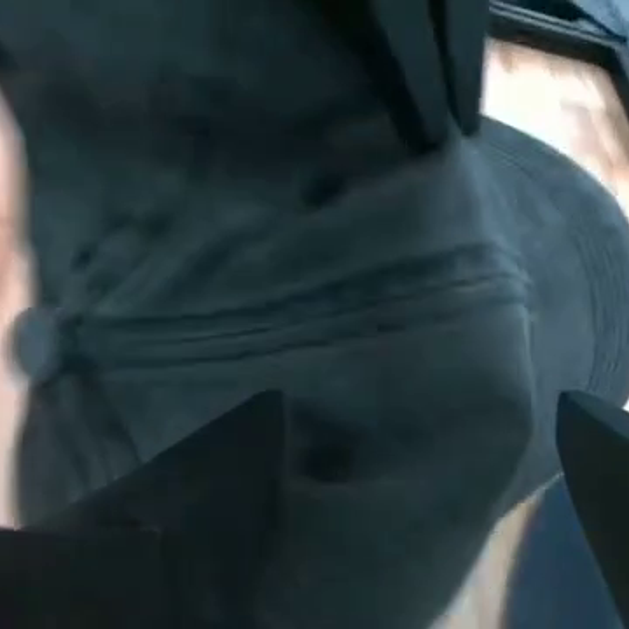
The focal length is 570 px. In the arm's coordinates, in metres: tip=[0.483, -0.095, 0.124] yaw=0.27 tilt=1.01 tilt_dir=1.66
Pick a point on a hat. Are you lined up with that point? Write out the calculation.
Hat: pixel (332, 269)
Going straight down, the gripper lands at: (430, 413)
Offset right in the image ≈ -0.022 m
Offset up in the image ≈ 0.022 m
Image right, in the arm's axes = (cos(yaw), sin(yaw)) = (cos(0.27), sin(0.27)) = (0.964, 0.267)
Image up, in the arm's axes = (-sin(yaw), cos(yaw)) = (-0.267, 0.964)
Move = offset right × image right + offset up × image up = -0.022 × (0.964, 0.267) + 0.022 × (-0.267, 0.964) = (-0.027, 0.015) m
New position = tip + move = (0.483, -0.095) + (-0.027, 0.015) = (0.456, -0.080) m
Length of the move = √((-0.027)² + 0.015²) = 0.031 m
Lined up (within 0.02 m)? 0.031 ≥ 0.02, so no
